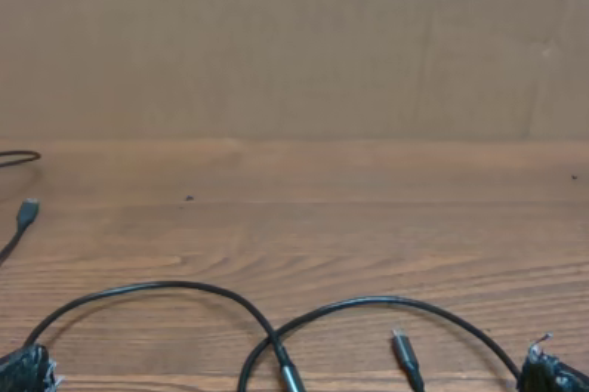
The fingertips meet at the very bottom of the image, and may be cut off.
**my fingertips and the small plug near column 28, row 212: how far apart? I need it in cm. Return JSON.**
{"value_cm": 43.4}

